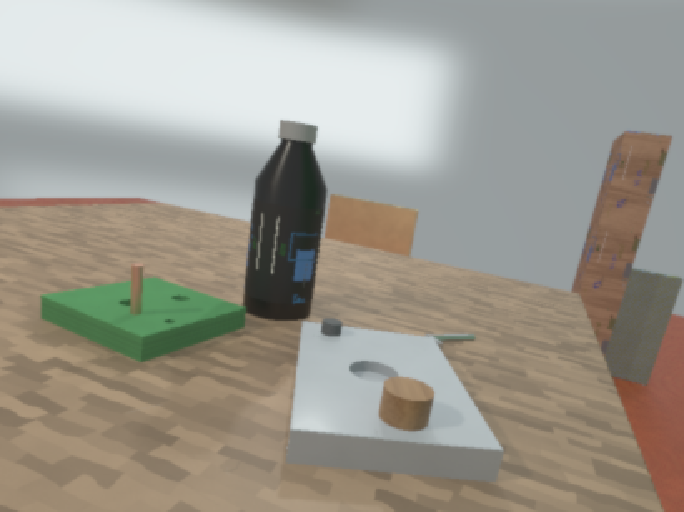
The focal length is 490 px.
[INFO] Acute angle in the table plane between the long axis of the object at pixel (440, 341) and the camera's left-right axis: 25 degrees
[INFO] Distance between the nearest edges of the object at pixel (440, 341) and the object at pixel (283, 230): 9.9 cm
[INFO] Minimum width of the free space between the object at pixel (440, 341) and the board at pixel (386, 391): 2.5 cm
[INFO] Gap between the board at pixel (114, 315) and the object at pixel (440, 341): 14.6 cm
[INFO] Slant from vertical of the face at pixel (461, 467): 0 degrees
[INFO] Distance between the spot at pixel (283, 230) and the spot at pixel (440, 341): 15.2 cm
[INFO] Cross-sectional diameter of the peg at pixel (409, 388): 2.5 cm
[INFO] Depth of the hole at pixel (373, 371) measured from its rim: 0.7 cm
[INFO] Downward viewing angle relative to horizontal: 11 degrees
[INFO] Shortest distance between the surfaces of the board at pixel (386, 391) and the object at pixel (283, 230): 4.7 cm
